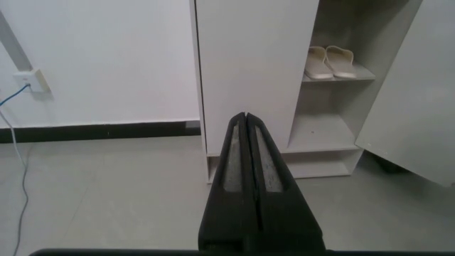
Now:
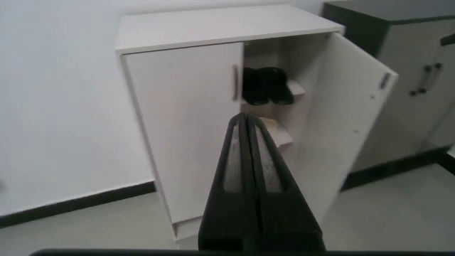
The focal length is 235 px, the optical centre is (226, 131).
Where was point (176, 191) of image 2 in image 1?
[220, 104]
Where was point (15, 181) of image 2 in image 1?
[57, 90]
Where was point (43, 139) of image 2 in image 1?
[87, 42]
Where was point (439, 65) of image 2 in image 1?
out of view
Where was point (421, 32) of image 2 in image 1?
out of view
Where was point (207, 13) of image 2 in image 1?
out of view
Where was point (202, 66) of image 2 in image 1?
out of view
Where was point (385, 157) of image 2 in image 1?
out of view
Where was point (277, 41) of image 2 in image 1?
out of view
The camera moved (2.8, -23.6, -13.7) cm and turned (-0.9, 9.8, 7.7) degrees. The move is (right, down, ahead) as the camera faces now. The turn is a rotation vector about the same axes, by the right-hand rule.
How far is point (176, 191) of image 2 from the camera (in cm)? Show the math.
Same point in image 1: (220, 104)
Lens distortion: small
Without the rotation = (220, 104) rotated by (0.9, -9.8, -7.7) degrees = (175, 103)
Disparity in y = 103 - 191 = -88 px
Pixels from centre = 103 - 131 = -28 px
Depth = (focal length · move down - pixels from centre · move ahead) / disparity = (235 · (-23.6) - (-28) · (-13.7)) / (-88) = (-5546 - 383.6) / (-88) = -5929.6 / (-88) = 67.4 cm
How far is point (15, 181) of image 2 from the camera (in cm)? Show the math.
Same point in image 1: (57, 90)
Lens distortion: small
Without the rotation = (57, 90) rotated by (0.9, -9.8, -7.7) degrees = (-19, 109)
Disparity in y = 109 - 181 = -72 px
Pixels from centre = 109 - 131 = -22 px
Depth = (focal length · move down - pixels from centre · move ahead) / disparity = (235 · (-23.6) - (-22) · (-13.7)) / (-72) = (-5546 - 301.4) / (-72) = -5847.4 / (-72) = 81.2 cm
